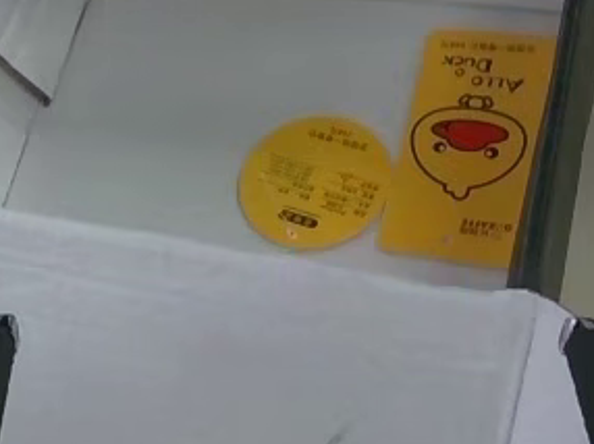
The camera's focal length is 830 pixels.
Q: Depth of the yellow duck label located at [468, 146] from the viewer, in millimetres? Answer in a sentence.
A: That's 234 mm.
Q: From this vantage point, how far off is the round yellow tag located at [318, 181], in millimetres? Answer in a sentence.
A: I'd say 242 mm.
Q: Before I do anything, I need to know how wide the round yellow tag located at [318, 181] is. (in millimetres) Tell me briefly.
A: Just about 45 mm.
